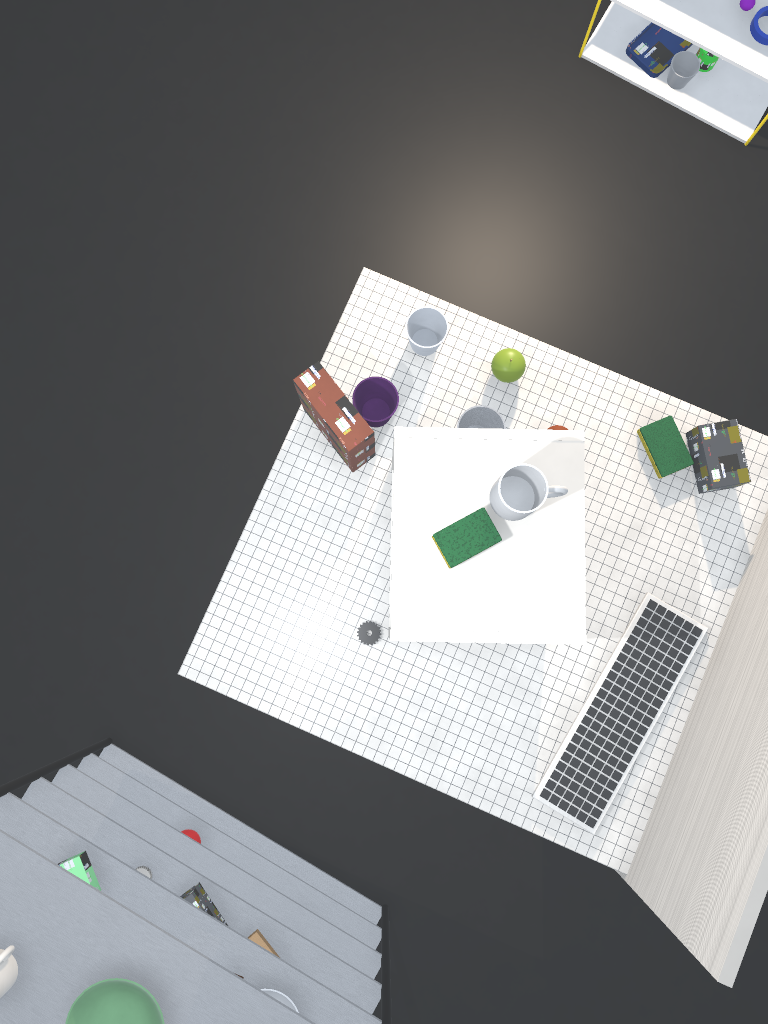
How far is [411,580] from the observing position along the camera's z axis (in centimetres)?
130.5

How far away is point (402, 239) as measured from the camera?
100.17 inches

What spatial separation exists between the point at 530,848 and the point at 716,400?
1370mm

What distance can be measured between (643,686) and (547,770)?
0.770ft

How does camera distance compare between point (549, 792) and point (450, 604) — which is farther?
point (549, 792)

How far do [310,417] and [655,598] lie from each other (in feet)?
2.41

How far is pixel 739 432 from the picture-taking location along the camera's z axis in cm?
158.3

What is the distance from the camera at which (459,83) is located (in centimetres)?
260.4

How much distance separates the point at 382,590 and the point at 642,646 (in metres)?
0.49

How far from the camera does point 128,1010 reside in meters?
1.50

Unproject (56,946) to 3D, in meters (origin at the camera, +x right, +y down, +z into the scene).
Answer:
(-0.578, 0.767, 1.514)

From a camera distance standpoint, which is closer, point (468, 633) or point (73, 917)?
point (468, 633)

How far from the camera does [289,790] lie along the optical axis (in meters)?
2.35

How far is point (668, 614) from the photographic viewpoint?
5.238ft

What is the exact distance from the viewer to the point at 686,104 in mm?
2585

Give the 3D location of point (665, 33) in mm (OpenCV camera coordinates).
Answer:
(856, -1455, 2610)

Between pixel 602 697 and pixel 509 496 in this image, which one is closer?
pixel 509 496
